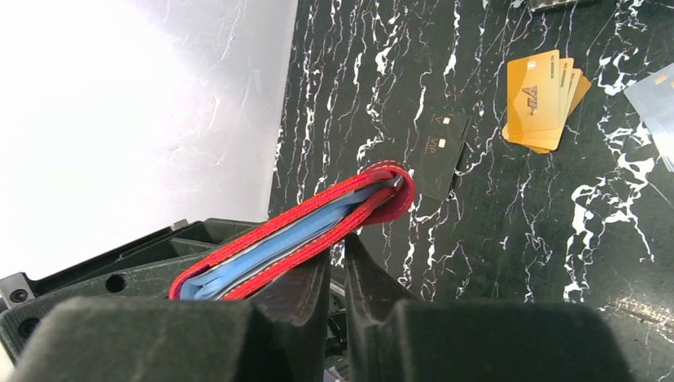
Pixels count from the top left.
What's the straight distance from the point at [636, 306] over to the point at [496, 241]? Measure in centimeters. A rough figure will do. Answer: Looks like 14 cm.
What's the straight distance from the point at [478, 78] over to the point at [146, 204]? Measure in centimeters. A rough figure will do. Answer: Looks like 57 cm.
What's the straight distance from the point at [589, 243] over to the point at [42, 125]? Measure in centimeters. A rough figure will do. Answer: Looks like 71 cm.
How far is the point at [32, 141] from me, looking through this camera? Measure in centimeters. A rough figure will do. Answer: Around 50 cm.
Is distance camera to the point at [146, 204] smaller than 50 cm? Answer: Nope.
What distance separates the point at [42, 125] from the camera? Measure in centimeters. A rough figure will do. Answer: The depth is 51 cm.
